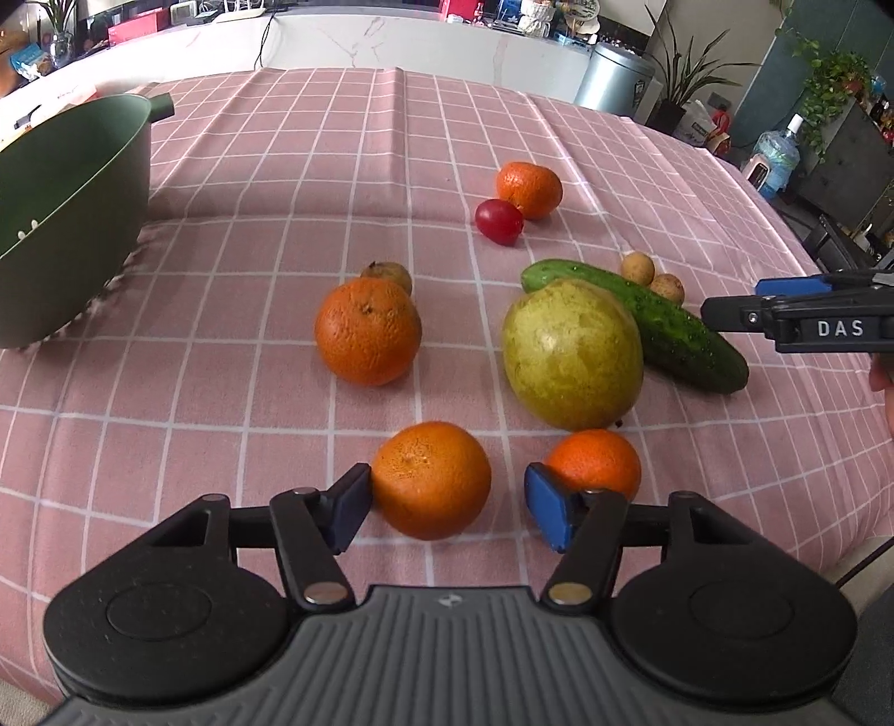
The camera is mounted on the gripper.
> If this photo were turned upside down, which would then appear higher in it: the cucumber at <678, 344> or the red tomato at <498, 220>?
the cucumber
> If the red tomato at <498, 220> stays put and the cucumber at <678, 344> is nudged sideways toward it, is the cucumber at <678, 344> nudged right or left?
left
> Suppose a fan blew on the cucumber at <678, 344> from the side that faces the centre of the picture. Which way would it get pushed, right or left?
right
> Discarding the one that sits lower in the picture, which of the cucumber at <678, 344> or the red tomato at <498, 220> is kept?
the red tomato
